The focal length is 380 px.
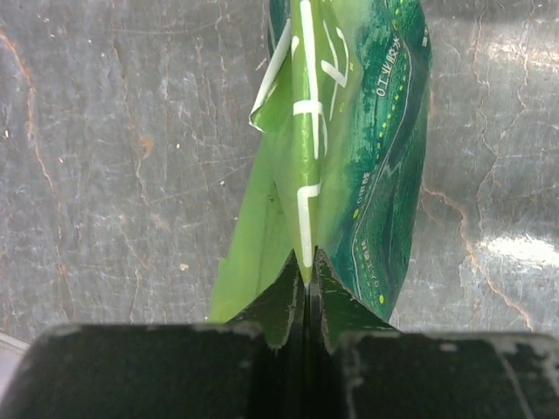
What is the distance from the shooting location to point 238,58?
13.38 inches

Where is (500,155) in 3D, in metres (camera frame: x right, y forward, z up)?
(0.169, 0.274, 0.041)

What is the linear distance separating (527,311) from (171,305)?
1.072ft

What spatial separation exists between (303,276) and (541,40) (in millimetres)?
273

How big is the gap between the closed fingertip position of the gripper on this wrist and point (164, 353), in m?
0.12

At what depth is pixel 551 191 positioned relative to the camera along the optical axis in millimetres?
265

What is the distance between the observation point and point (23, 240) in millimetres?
457

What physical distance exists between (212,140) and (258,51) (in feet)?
0.29

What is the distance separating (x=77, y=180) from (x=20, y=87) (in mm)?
120

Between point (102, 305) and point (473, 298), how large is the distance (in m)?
0.38

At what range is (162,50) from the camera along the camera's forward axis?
1.199 feet

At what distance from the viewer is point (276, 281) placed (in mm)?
109

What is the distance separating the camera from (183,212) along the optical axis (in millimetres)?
378

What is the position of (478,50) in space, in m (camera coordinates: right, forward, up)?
(0.151, 0.272, 0.121)

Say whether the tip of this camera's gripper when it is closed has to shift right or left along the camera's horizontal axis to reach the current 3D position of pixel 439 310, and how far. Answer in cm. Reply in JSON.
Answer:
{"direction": "right", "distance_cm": 12.2}

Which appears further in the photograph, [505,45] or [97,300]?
[97,300]

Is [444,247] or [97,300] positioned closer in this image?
[444,247]

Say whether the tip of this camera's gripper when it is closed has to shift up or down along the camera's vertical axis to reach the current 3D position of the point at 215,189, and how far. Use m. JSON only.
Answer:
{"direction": "up", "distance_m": 0.037}

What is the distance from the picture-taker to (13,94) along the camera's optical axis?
17.12 inches

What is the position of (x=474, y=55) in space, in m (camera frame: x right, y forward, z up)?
(0.148, 0.273, 0.117)

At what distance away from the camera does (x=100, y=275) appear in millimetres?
424

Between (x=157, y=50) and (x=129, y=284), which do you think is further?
(x=129, y=284)

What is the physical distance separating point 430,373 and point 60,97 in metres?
0.47

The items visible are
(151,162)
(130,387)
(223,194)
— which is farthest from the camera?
(151,162)

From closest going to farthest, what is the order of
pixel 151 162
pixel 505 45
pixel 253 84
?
pixel 505 45 → pixel 253 84 → pixel 151 162

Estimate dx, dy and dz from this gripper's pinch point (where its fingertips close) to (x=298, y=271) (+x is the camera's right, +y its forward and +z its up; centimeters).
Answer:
(-0.6, -3.1, 0.0)

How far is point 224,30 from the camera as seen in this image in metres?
0.34
